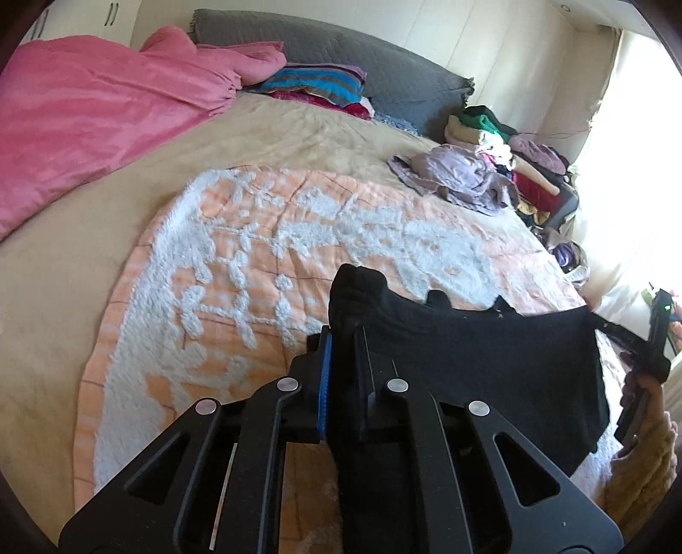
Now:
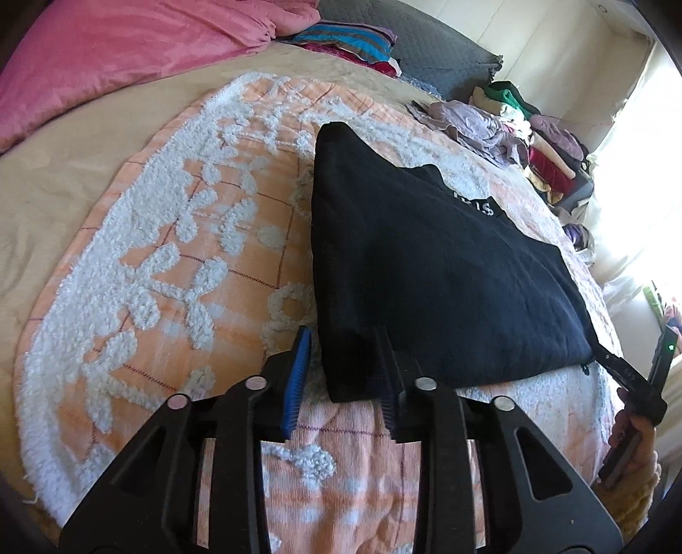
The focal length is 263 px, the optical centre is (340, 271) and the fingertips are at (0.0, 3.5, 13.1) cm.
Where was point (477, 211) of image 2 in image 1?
[489, 318]
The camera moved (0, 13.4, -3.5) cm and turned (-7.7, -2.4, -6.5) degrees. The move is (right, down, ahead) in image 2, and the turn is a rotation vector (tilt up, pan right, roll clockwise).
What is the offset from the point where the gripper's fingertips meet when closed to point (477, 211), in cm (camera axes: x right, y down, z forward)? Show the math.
Match in image 1: (489, 318)
Lens distortion: too large to triangulate
Depth by eye ≈ 29.3 cm
Right of the camera ≈ 17.2 cm
Down from the camera ≈ -7.6 cm
Offset = (right, down, depth) - fingertips = (17.2, -7.6, 29.3) - (0.0, 3.5, 13.1) = (17.2, -11.1, 16.2) cm
If I closed now, would that point be between the fingertips? no
